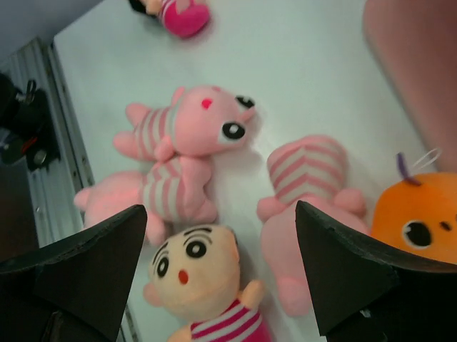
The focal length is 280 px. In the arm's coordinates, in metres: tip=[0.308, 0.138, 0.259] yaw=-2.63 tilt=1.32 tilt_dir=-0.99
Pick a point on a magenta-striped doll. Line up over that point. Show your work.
Magenta-striped doll: pixel (183, 17)
Going straight down, the gripper lands at: (266, 256)
Gap right in the picture: about -0.115 m
Gap up in the picture: about 0.403 m
Picture right, in the arm's axes = (cos(yaw), sin(yaw)) = (cos(-2.63), sin(-2.63)) = (-0.872, -0.490)
Picture up, in the arm's axes = (-sin(yaw), cos(yaw)) = (0.490, -0.872)
Move = gap right * picture right + gap up * picture up = -0.115 * (-0.872, -0.490) + 0.403 * (0.490, -0.872) = (0.298, -0.295) m
New position = tip + move = (0.308, 0.138) + (0.298, -0.295) = (0.606, -0.157) m
Distance to move = sqrt(0.298^2 + (-0.295)^2) = 0.419 m
Lined up before moving (within 0.02 m)? 0.419 >= 0.02, so no
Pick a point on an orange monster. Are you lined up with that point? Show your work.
Orange monster: pixel (415, 220)
Going straight down, the gripper lands at: (266, 256)
Gap right in the picture: about 0.135 m
Gap up in the picture: about 0.017 m
Picture right, in the arm's axes = (cos(yaw), sin(yaw)) = (cos(-2.63), sin(-2.63)) = (-0.872, -0.490)
Picture up, in the arm's axes = (-sin(yaw), cos(yaw)) = (0.490, -0.872)
Move = gap right * picture right + gap up * picture up = 0.135 * (-0.872, -0.490) + 0.017 * (0.490, -0.872) = (-0.109, -0.081) m
New position = tip + move = (0.308, 0.138) + (-0.109, -0.081) = (0.199, 0.057) m
Distance to move = sqrt((-0.109)^2 + (-0.081)^2) = 0.136 m
Lined up (within 0.02 m)? 0.136 >= 0.02, so no
